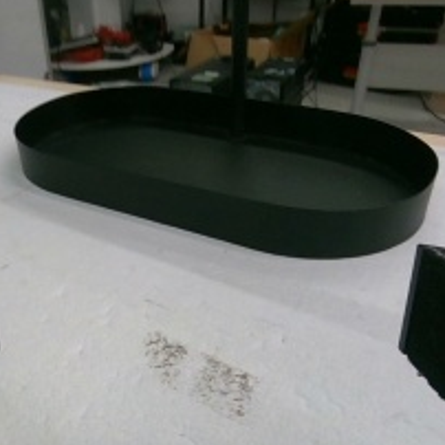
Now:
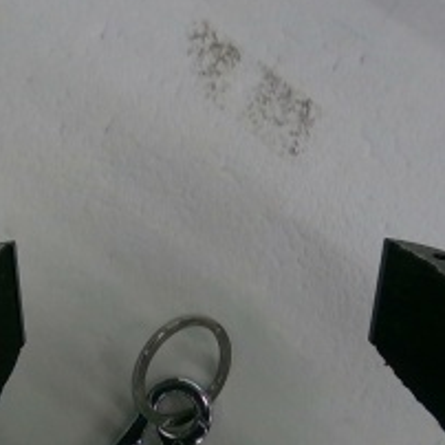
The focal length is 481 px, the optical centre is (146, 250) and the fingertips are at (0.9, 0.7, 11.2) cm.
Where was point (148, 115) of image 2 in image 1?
[116, 401]
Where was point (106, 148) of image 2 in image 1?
[82, 430]
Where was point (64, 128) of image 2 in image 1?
[48, 420]
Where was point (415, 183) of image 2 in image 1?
[354, 424]
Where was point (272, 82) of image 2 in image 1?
[214, 365]
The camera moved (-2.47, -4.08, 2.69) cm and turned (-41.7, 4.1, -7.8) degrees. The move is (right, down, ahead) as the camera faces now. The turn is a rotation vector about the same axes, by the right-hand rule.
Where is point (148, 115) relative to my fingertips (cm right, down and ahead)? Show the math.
In image 1: (116, 401)
Lens distortion: small
With the camera's turn undone = (116, 401) rotated by (41.7, -4.1, 7.8) degrees = (82, 25)
Shift in y = 25 - 115 = -90 px
Pixels from centre = 25 - 250 = -225 px
Depth = (focal length * move down - pixels from centre * move ahead) / shift = (481 * (-4.08) - (-225) * 2.69) / (-90) = (-1962.48 - (-605.25)) / (-90) = -1357.23 / (-90) = 15.1 cm
Right of the camera = (x - centre x) * depth / focal length = (148 - 146) * 15.1 / 481 = 0.1 cm
Down from the camera = (y - centre y) * depth / focal length = (115 - 250) * 15.1 / 481 = -4.2 cm
Offset = (right, down, depth) - fingertips = (0.1, -4.2, 15.1) - (0.9, 0.7, 11.2) = (-0.8, -4.9, 3.9) cm
Between the fingers? no
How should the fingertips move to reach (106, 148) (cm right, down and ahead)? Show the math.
In image 1: (82, 430)
Lens distortion: small
With the camera's turn undone = (82, 430) rotated by (41.7, -4.1, 7.8) degrees = (45, 51)
Shift in y = 51 - 148 = -97 px
Pixels from centre = 51 - 250 = -199 px
Depth = (focal length * move down - pixels from centre * move ahead) / shift = (481 * (-4.08) - (-199) * 2.69) / (-97) = (-1962.48 - (-535.31)) / (-97) = -1427.17 / (-97) = 14.7 cm
Right of the camera = (x - centre x) * depth / focal length = (106 - 146) * 14.7 / 481 = -1.2 cm
Down from the camera = (y - centre y) * depth / focal length = (148 - 250) * 14.7 / 481 = -3.1 cm
Offset = (right, down, depth) - fingertips = (-1.2, -3.1, 14.7) - (0.9, 0.7, 11.2) = (-2.1, -3.8, 3.5) cm
Between the fingers? no
